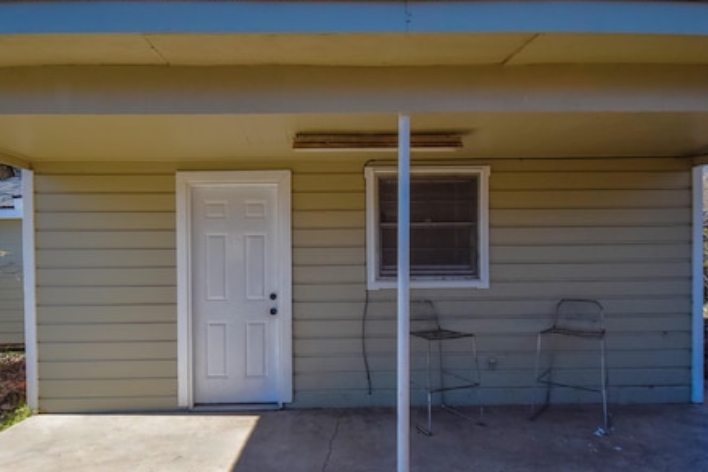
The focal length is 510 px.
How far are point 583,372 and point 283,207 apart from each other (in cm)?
292

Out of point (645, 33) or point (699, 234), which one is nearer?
point (645, 33)

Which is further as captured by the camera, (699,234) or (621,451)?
(699,234)

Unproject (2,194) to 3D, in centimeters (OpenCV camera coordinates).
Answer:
(-565, -67, 799)

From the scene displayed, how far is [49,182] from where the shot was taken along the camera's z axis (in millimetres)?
4158

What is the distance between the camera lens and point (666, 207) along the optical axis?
454cm

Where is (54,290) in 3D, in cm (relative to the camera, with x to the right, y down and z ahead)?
(-251, 46, 413)

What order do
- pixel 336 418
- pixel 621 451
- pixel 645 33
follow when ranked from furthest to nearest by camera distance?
pixel 336 418, pixel 621 451, pixel 645 33

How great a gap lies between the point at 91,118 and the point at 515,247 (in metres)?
3.34

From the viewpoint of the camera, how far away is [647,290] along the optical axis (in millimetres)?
4510

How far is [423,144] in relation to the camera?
368cm

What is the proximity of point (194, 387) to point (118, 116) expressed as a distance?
2367mm

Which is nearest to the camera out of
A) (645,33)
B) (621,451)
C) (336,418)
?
(645,33)

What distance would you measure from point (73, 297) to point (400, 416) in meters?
3.06

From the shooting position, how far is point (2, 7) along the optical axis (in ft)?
7.15

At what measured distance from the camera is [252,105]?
8.49ft

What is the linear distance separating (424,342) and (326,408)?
1003mm

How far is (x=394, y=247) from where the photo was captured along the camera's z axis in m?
4.40

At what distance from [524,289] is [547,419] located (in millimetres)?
1063

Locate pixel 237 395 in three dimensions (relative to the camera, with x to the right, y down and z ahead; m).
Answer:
(-0.99, 1.36, 4.24)

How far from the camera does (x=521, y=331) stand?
439 centimetres

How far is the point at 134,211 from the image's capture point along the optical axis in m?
4.22

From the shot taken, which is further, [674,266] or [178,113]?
[674,266]
